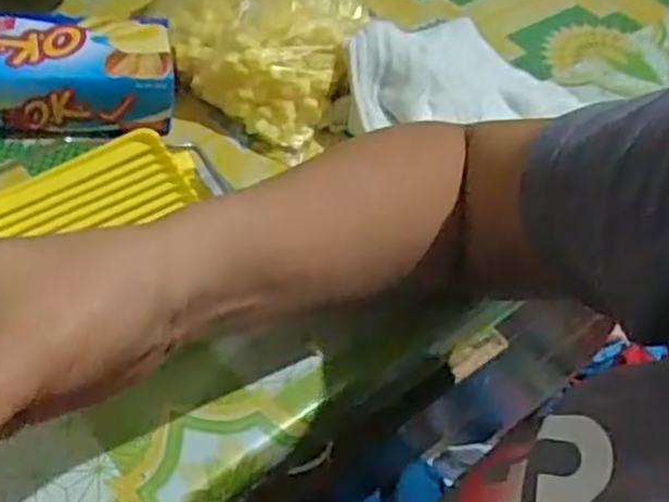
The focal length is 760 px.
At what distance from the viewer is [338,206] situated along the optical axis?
318 mm

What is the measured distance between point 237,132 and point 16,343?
1.067 ft

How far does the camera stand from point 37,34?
45.6 centimetres

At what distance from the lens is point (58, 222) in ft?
1.281

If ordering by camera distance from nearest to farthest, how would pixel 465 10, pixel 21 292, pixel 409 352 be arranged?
pixel 21 292
pixel 409 352
pixel 465 10

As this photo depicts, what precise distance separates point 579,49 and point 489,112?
0.154m

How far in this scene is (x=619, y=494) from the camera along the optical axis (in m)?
0.250

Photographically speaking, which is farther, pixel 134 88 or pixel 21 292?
pixel 134 88

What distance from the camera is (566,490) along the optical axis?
0.265 metres

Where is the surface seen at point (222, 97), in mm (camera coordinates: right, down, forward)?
(-74, -101, 490)

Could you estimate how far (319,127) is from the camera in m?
0.512

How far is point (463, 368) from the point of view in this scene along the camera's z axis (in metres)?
0.490

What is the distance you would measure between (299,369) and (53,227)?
15.0 centimetres

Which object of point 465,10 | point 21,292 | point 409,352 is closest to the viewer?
point 21,292

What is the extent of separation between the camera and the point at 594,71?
0.629m

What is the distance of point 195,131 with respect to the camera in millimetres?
491

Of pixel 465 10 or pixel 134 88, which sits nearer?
pixel 134 88

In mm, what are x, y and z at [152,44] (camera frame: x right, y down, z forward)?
(-117, -131, 471)

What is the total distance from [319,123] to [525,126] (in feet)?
0.508

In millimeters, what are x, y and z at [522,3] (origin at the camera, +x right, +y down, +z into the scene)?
(156, -211, 672)

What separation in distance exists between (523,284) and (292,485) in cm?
16.0

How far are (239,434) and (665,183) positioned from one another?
0.688 ft
